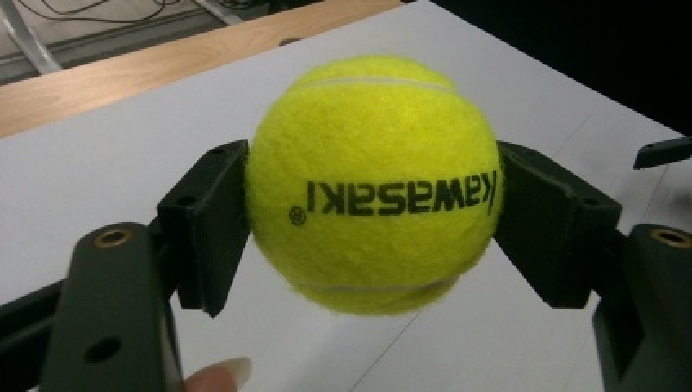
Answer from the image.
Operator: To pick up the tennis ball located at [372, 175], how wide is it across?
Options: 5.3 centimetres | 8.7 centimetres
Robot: 5.3 centimetres
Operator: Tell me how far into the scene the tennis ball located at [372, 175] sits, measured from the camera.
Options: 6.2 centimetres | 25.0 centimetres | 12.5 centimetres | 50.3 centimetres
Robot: 6.2 centimetres
